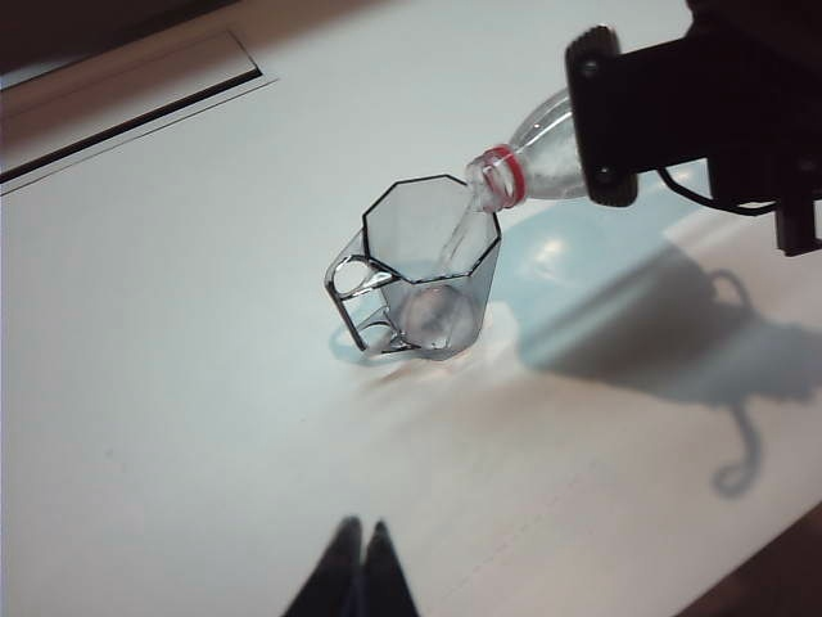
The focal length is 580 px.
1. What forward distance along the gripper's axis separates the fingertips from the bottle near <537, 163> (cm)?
22.5 centimetres.
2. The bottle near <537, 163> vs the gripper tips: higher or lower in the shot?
Higher.
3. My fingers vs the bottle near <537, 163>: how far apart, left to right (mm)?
Right by 64 millimetres.
